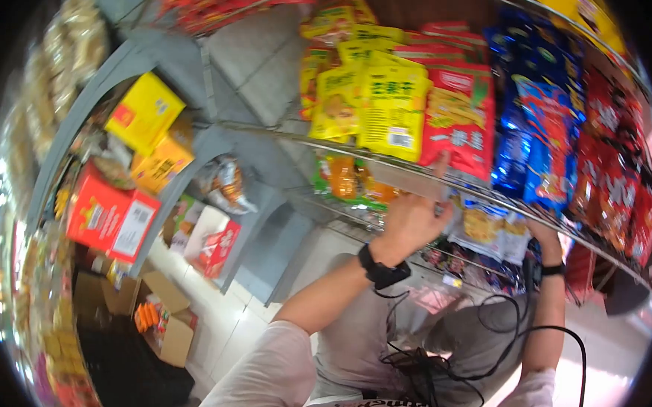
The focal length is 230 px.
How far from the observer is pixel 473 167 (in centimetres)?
31.8

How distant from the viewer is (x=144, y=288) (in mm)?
1049

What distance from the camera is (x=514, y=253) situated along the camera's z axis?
1.394 ft

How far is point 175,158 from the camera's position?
39.4 cm

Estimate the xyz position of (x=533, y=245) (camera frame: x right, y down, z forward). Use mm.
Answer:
(656, 125, 488)

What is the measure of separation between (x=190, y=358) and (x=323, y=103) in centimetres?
161.7

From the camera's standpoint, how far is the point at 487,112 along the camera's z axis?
0.302 meters

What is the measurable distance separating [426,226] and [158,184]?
20.85 inches

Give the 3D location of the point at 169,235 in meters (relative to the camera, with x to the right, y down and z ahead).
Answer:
(-0.554, 0.107, 0.666)

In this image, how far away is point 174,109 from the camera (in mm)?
346

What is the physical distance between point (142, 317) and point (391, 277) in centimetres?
139.8

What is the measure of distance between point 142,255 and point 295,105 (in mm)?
522

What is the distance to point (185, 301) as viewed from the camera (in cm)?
113.8

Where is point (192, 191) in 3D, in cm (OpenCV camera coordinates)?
(-46.4, -4.6, 70.2)

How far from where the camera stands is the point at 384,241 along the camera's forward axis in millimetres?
348

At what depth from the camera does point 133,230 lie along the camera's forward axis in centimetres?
34.4

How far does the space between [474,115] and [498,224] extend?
246 mm

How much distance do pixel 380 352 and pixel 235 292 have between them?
96.7cm
